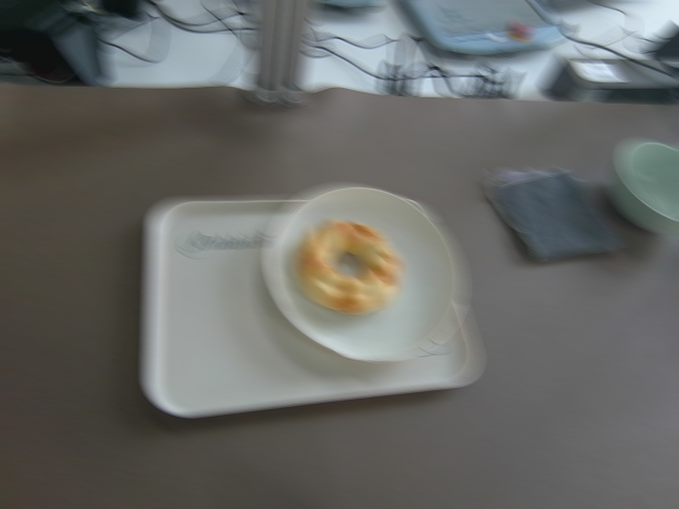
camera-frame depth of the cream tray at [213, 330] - 46.0 cm
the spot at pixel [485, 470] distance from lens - 44.3 cm
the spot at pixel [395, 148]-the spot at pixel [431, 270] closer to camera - The spot at pixel [431, 270]
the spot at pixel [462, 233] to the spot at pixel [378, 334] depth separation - 9.2 cm
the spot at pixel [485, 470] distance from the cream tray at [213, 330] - 27.7 cm
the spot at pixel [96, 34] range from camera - 65.9 cm
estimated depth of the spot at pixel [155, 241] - 49.0 cm
